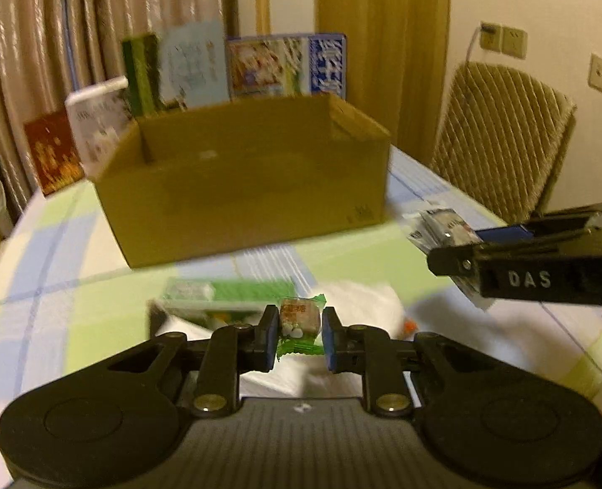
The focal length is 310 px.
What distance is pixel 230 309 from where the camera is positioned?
0.249 meters

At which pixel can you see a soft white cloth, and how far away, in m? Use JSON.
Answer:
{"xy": [365, 302], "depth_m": 0.256}

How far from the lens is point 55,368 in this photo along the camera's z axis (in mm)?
237

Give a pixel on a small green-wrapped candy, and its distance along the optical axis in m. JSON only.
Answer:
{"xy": [298, 323], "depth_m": 0.145}

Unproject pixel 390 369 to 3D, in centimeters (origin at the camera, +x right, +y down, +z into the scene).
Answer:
(2.3, 3.3, 7.5)

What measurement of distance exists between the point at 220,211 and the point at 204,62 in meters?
0.381

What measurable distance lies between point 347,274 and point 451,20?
3.313 ft

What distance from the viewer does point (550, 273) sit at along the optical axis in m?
0.089

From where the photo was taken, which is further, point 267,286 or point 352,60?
point 352,60

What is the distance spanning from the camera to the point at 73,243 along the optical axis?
399 millimetres

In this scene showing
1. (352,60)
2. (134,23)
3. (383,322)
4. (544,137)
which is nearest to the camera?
(383,322)

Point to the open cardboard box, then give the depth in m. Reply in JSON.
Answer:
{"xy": [243, 198], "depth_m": 0.336}

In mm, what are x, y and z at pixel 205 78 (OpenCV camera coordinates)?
(-191, -331, 544)

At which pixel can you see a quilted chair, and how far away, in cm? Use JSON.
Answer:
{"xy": [499, 139], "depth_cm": 74.4}

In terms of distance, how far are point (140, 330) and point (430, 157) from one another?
1154mm

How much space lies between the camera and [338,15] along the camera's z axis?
2.173ft

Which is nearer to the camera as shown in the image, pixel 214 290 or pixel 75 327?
pixel 214 290

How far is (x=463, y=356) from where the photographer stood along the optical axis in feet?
0.258

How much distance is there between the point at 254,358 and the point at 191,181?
9.90 inches

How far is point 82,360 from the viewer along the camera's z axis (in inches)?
9.90

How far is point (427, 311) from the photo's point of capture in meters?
0.302
